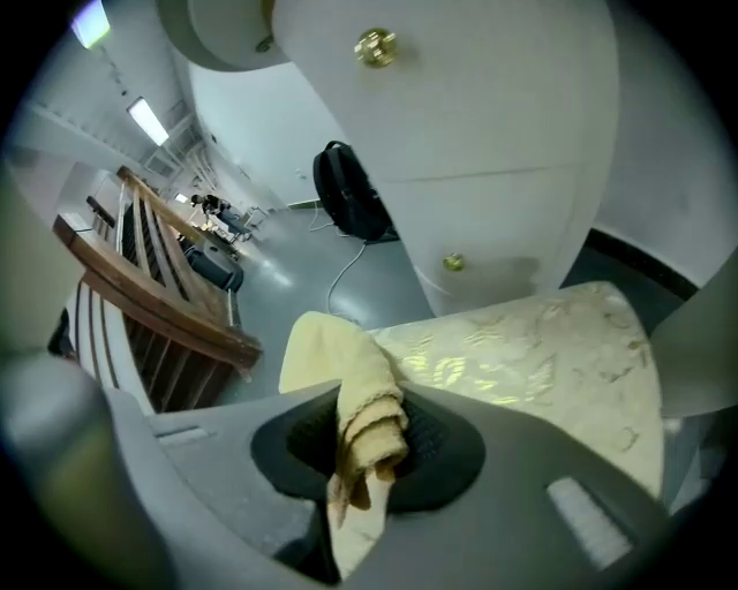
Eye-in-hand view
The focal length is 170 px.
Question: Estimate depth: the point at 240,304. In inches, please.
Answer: Around 60.1 inches.

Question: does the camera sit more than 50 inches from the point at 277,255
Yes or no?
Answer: yes

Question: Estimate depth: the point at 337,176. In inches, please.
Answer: Maybe 28.1 inches.

